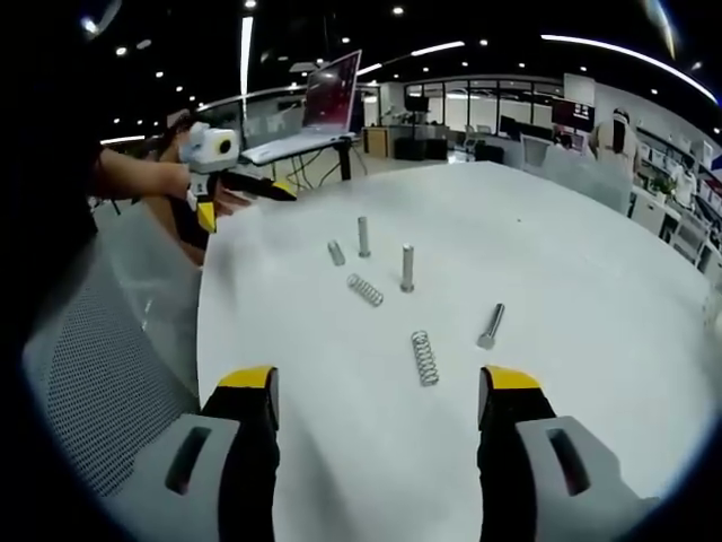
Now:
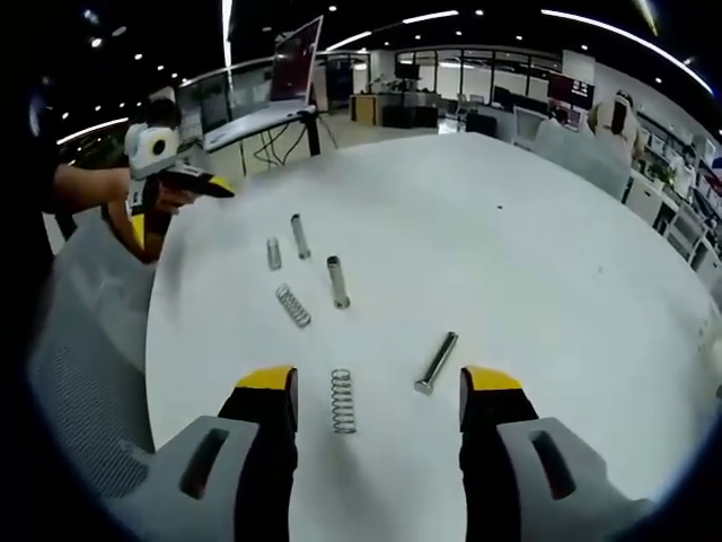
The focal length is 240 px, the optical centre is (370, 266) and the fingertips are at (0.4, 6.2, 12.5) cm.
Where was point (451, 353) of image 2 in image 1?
[500, 319]
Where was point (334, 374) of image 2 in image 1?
[415, 335]
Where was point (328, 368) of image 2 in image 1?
[406, 334]
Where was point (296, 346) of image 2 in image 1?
[373, 319]
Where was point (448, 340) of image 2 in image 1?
[498, 309]
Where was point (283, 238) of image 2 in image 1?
[342, 242]
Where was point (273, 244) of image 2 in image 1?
[334, 246]
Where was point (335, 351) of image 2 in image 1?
[409, 321]
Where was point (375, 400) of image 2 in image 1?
[447, 355]
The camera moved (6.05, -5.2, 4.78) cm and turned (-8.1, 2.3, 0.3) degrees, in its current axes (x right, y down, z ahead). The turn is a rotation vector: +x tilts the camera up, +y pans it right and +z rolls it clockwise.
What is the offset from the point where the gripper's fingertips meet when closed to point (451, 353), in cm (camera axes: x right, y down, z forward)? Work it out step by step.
Match in image 1: (500, 319)
Lens distortion: large, but it has little effect on this depth
With the camera's turn undone = (500, 319) rotated by (8.1, -2.3, -0.3) degrees = (486, 283)
Parallax in y = 283 − 353 = -70 px
Pixels from centre = 283 − 266 = 17 px
Depth = (focal length × move down − pixels from centre × move ahead) ÷ parallax = (240 × (-5.2) − 17 × 4.78) ÷ (-70) = (-1248 − 81.26) ÷ (-70) = -1329.26 ÷ (-70) = 19.0 cm
Right of the camera ≈ 7.0 cm
Down from the camera ≈ 7.6 cm
From the fingertips = (right, down, depth) − fingertips = (7.0, 7.6, 19.0) − (0.4, 6.2, 12.5) = (6.6, 1.4, 6.5) cm
If I closed now, would that point be between the fingertips? no
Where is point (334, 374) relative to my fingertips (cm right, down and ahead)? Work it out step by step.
Match in image 1: (415, 335)
Lens distortion: small
With the camera's turn undone = (415, 335) rotated by (8.1, -2.3, -0.3) degrees = (404, 299)
Parallax in y = 299 − 374 = -75 px
Pixels from centre = 299 − 266 = 33 px
Depth = (focal length × move down − pixels from centre × move ahead) ÷ parallax = (240 × (-5.2) − 33 × 4.78) ÷ (-75) = (-1248 − 157.74) ÷ (-75) = -1405.74 ÷ (-75) = 18.7 cm
Right of the camera ≈ -3.1 cm
Down from the camera ≈ 9.2 cm
From the fingertips = (right, down, depth) − fingertips = (-3.1, 9.2, 18.7) − (0.4, 6.2, 12.5) = (-3.5, 3.0, 6.2) cm
If I closed now, would that point be between the fingertips? no
